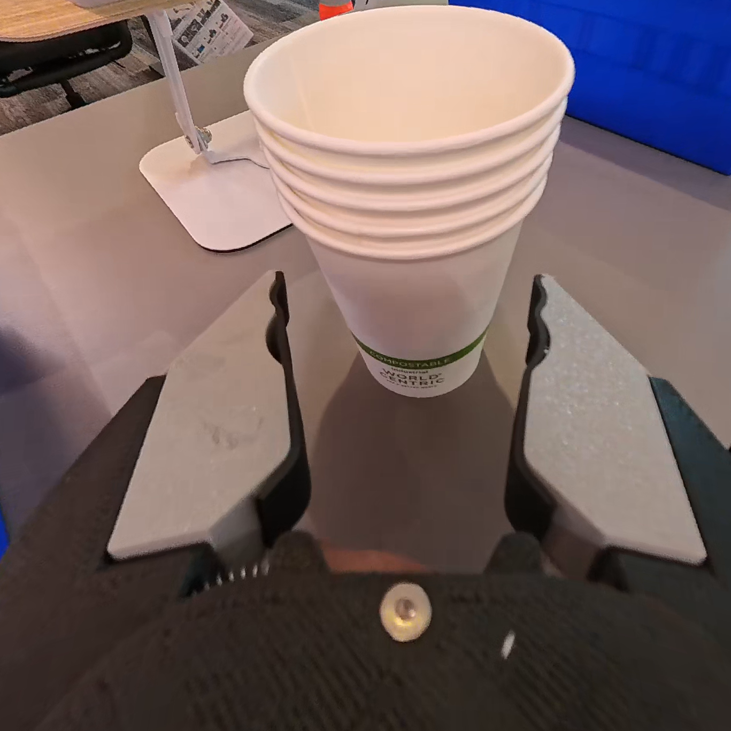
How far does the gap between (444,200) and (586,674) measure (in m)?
0.087

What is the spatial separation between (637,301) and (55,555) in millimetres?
256

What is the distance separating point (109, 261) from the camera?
0.297 meters

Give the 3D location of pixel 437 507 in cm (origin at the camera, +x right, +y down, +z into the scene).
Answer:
(3.1, 5.7, 18.6)

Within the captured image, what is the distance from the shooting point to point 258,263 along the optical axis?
0.278m

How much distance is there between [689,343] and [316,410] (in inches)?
7.56

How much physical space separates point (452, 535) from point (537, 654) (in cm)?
13.6

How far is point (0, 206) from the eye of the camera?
34.7 cm

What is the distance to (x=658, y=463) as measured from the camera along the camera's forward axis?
69 millimetres

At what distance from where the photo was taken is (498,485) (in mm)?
186

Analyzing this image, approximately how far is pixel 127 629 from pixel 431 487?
14.4cm

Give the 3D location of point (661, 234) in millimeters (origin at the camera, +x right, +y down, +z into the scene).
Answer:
(188, -84, 246)

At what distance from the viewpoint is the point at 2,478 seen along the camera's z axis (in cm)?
22.3

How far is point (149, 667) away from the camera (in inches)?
2.07

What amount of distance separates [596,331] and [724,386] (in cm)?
15.2

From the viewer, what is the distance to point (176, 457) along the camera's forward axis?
0.078m

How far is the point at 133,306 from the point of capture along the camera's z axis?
0.893 feet

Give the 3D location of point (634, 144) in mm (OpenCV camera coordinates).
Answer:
(211, -174, 297)
